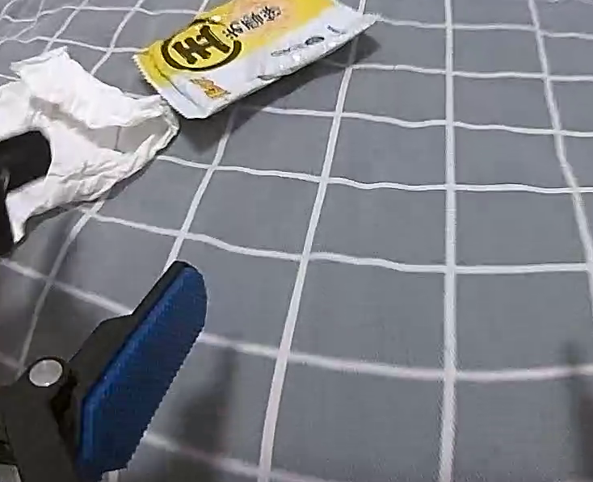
**Question:** Taking depth into account, what's the distance between the tissue located at (92,123) and the wrapper located at (252,43)? A rough figure will do. Tell me briefly.
**Answer:** My estimate is 0.09m.

**Question:** Taking depth into account, what's the distance between the spot at pixel (570,270) and the spot at pixel (510,212)? A rough figure will do. Tell me briefly.
**Answer:** My estimate is 0.03m.

**Question:** Taking depth into account, what's the distance between the spot at pixel (451,294) and the spot at pixel (199,126)? A rough figure will do. Tell me briefly.
**Answer:** My estimate is 0.14m.

**Question:** Taking depth into account, what's the distance between the spot at pixel (469,185) and the spot at pixel (110,333)? A rough figure will do. Tell me briefly.
**Answer:** My estimate is 0.14m.

